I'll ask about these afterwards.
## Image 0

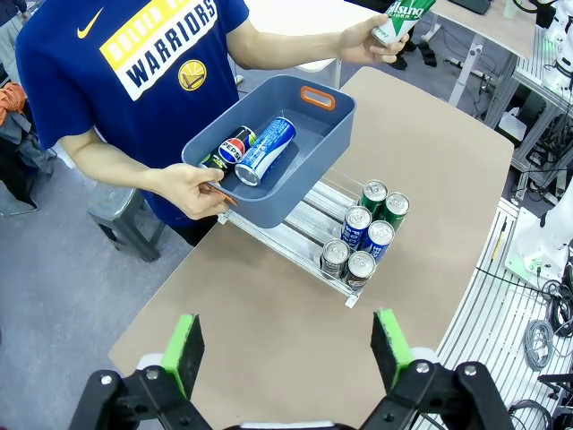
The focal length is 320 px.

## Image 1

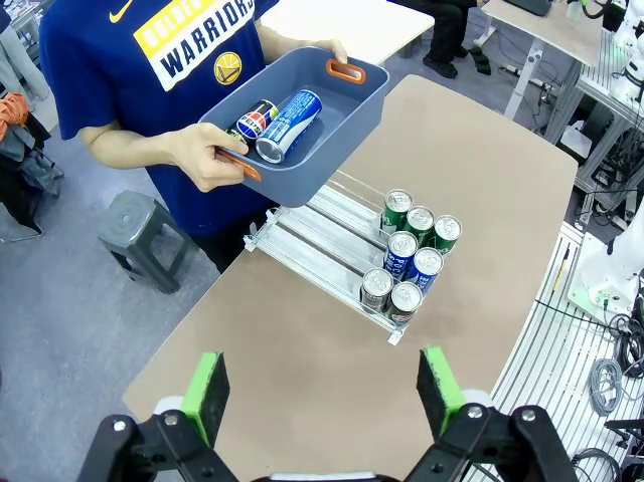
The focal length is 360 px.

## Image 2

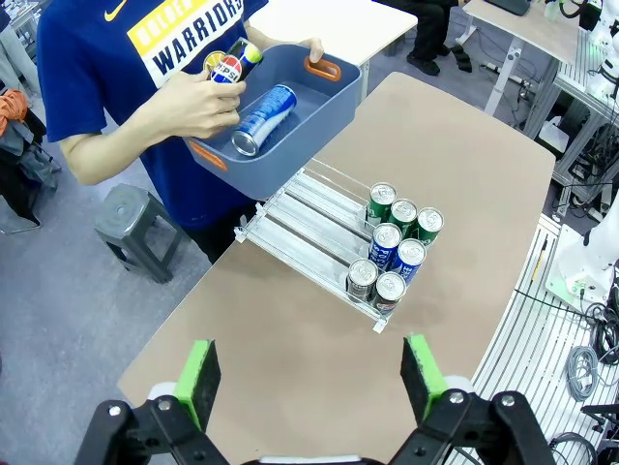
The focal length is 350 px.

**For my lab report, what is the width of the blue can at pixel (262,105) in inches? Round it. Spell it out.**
two inches

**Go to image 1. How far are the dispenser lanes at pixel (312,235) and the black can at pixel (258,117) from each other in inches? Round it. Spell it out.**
twelve inches

